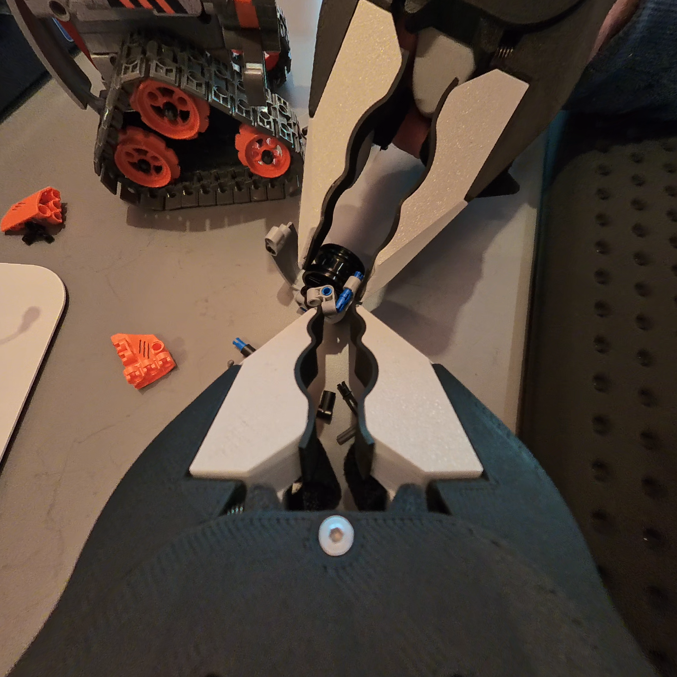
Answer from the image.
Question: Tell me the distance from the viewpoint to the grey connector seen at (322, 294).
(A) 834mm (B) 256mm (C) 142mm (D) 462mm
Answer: C

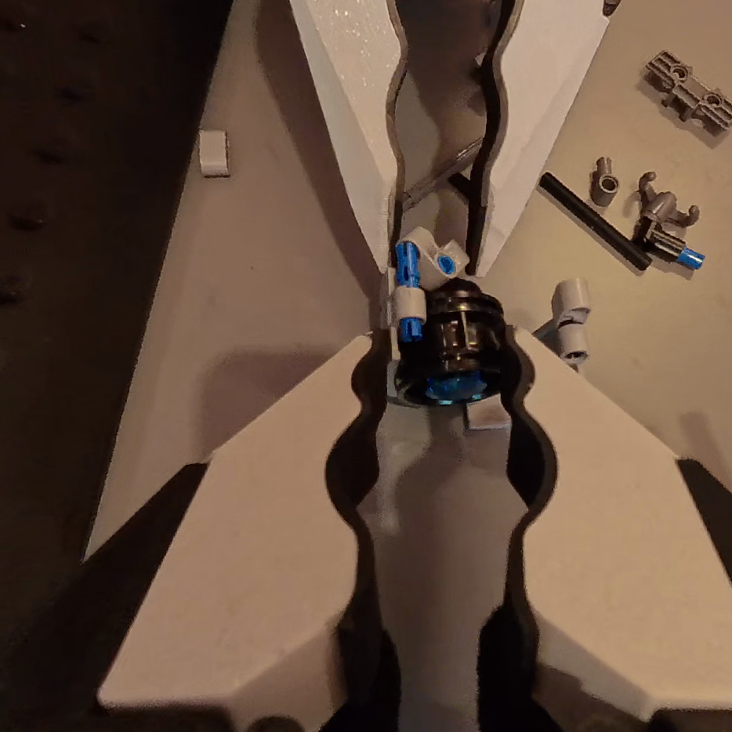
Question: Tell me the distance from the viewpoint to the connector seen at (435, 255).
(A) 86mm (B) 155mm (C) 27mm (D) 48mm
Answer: B

